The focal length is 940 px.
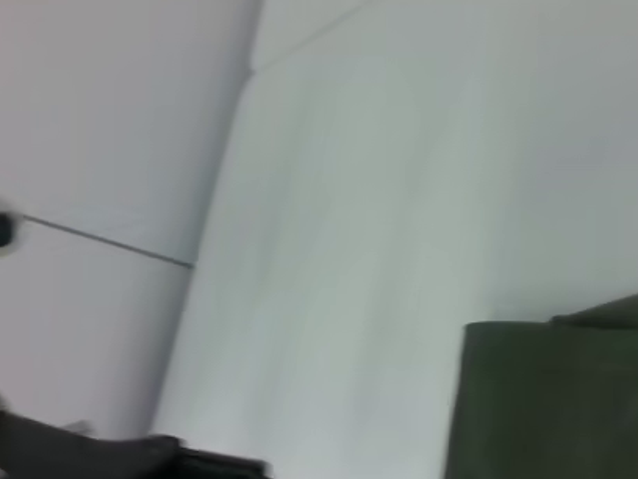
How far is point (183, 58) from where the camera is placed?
0.992 metres

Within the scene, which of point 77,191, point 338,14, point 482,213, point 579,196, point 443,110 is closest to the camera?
point 579,196

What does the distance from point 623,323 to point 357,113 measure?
0.371m

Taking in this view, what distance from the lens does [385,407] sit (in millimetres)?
546

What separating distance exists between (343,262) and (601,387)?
31.8 centimetres

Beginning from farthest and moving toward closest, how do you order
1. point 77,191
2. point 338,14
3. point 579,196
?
point 77,191 → point 338,14 → point 579,196

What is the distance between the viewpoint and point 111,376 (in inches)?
37.42

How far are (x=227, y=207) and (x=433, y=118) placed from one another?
14.28 inches

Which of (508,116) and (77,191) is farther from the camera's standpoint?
(77,191)

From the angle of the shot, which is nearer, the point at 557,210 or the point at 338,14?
the point at 557,210

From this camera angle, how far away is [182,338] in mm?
928

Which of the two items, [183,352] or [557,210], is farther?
[183,352]

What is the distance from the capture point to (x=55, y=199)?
933mm

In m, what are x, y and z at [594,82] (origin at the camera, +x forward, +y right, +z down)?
(0.462, 0.134, -0.076)

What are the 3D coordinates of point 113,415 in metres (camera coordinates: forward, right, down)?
(0.950, -0.205, 0.176)

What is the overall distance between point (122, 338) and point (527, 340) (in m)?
0.627

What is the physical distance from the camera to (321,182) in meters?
0.729

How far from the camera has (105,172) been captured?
0.954 m

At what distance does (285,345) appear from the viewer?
703 millimetres

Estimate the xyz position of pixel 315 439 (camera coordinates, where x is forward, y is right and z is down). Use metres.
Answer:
(0.615, -0.003, 0.131)

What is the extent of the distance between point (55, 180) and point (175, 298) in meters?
0.165

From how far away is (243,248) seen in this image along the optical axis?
2.789ft

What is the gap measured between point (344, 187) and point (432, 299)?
17.7 cm
